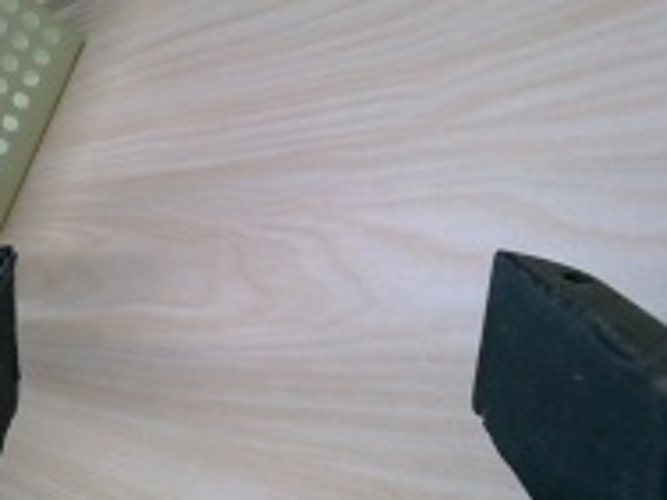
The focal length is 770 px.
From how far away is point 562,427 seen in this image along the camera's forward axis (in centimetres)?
8.9

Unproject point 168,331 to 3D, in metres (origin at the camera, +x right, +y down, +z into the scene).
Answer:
(-0.060, 0.030, 0.275)

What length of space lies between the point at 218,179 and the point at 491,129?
0.113 metres

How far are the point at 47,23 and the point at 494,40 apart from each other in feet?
0.952

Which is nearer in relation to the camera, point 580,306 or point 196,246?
point 580,306

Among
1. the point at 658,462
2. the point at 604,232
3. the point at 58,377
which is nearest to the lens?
the point at 658,462

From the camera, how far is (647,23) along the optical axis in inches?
8.34

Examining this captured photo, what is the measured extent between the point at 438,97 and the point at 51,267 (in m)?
0.204

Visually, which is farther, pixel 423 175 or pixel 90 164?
pixel 90 164

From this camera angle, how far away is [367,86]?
10.51 inches

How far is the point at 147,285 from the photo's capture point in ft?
0.971

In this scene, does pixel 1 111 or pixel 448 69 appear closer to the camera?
pixel 448 69

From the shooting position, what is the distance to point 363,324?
22.3 cm

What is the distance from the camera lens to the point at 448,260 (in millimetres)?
216

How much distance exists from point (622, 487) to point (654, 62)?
0.153 m

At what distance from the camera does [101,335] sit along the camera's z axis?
30.1 centimetres

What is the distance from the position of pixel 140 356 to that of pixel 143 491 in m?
0.053

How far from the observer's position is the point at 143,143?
346 millimetres

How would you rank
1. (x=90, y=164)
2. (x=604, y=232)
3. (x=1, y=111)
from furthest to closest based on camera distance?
(x=1, y=111)
(x=90, y=164)
(x=604, y=232)

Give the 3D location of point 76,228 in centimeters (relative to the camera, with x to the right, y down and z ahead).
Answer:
(-12.2, -1.0, 35.2)

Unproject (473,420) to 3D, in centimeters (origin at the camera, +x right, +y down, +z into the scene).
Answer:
(3.1, 4.0, 19.1)

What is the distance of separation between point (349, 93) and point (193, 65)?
0.357 ft

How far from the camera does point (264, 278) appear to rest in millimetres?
257
